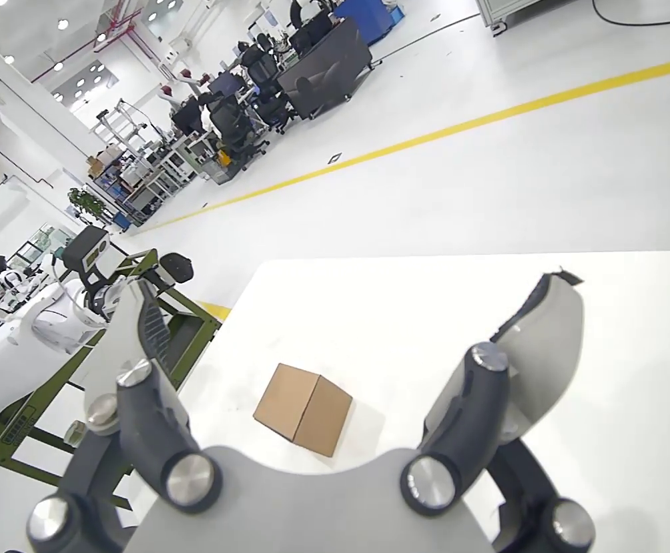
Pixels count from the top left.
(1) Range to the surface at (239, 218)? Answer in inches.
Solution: 118.5 in
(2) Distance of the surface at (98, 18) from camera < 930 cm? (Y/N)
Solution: Y
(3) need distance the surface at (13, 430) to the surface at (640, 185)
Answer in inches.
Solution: 76.7 in
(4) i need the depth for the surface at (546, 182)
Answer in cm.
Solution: 125.6 cm
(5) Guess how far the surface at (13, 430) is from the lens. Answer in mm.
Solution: 704 mm
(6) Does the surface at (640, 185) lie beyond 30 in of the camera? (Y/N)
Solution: Y
